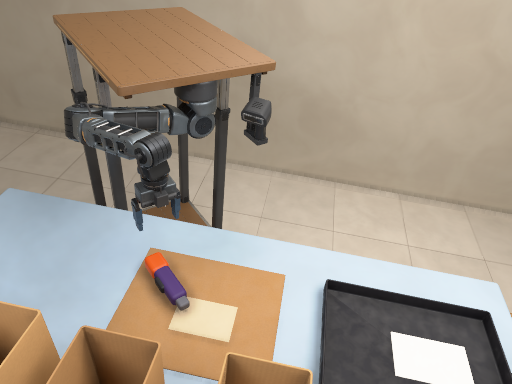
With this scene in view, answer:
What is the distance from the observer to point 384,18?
7.672 ft

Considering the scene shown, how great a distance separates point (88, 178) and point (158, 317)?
6.523ft

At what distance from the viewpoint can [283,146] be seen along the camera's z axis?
299.0 centimetres

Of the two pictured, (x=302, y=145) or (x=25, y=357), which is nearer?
(x=25, y=357)

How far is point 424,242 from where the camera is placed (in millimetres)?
2648

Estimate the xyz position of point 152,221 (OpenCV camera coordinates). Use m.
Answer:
(-0.391, 0.111, 1.471)

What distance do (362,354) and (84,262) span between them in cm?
92.0

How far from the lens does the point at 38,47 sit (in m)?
2.854

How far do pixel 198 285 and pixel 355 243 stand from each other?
1.569m

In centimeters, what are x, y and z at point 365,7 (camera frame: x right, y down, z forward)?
(65.2, -109.9, 232.1)

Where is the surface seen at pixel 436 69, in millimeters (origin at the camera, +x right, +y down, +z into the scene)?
(1140, -774, 2460)

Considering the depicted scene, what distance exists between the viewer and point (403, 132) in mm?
2751

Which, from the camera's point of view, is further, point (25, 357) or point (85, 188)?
point (85, 188)

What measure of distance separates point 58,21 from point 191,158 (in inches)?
67.46

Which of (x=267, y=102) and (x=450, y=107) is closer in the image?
(x=267, y=102)

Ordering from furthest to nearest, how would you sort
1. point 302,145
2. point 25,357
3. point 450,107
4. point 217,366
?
point 302,145 → point 450,107 → point 217,366 → point 25,357

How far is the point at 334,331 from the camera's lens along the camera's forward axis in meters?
1.169

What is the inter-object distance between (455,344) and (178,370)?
0.819 metres

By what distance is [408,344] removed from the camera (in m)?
1.156

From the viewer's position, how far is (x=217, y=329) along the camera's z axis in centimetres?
113.3

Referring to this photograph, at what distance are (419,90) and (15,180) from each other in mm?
2836

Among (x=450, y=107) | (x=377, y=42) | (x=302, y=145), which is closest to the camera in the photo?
(x=377, y=42)

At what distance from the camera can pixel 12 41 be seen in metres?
2.862
